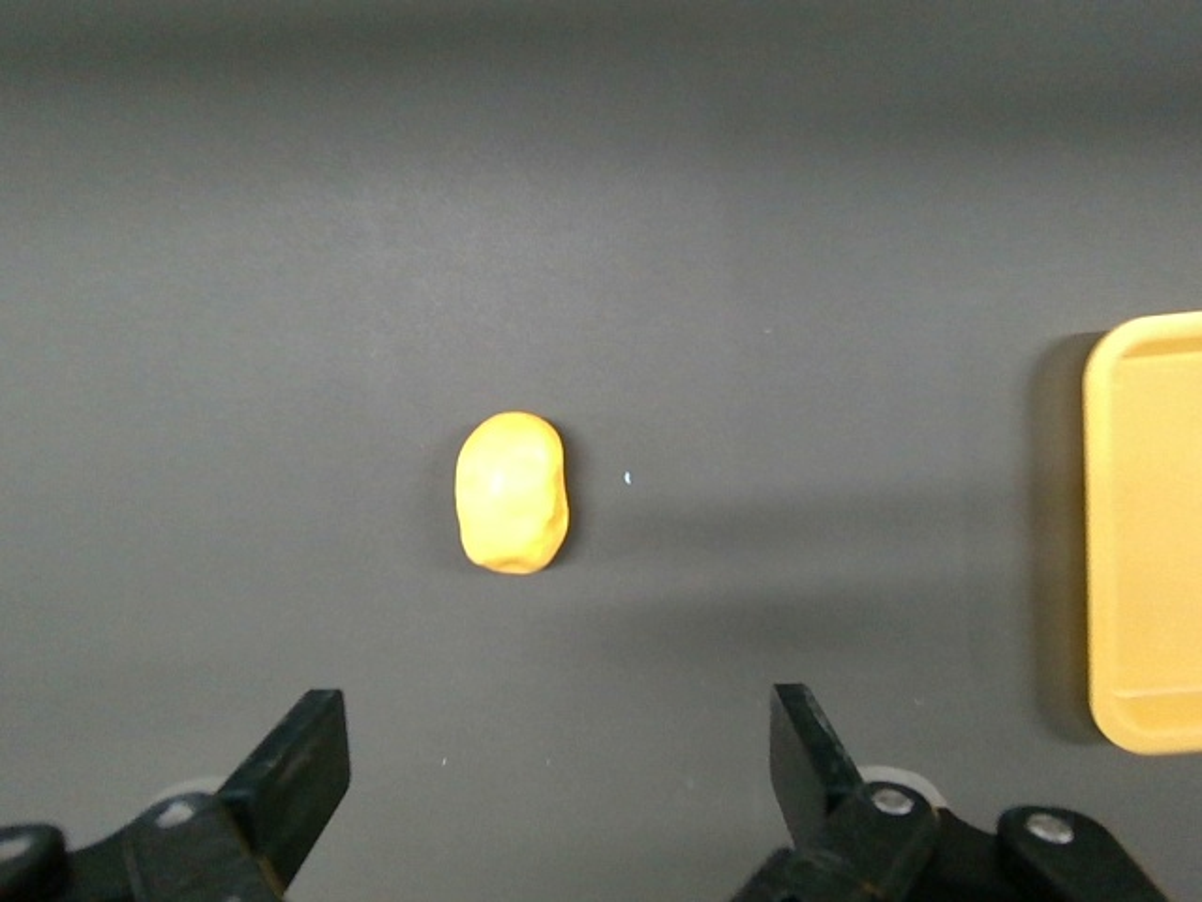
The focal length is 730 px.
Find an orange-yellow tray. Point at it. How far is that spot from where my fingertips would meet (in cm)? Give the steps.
Where the fingertips would meet: pixel (561, 734), depth ≈ 16.4 cm
Orange-yellow tray: pixel (1146, 367), depth ≈ 43.8 cm
Forward = object depth − fingertip depth = 43.8 − 16.4 = 27.4 cm
Right of the fingertips ≈ 33.8 cm
Down from the fingertips ≈ -11.8 cm
Straight-line distance = √(forward² + right² + down²) = √(27.4² + 33.8² + (-11.8)²) = 45.1 cm
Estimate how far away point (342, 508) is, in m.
0.451
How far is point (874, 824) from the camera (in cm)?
10.0
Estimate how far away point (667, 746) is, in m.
0.469
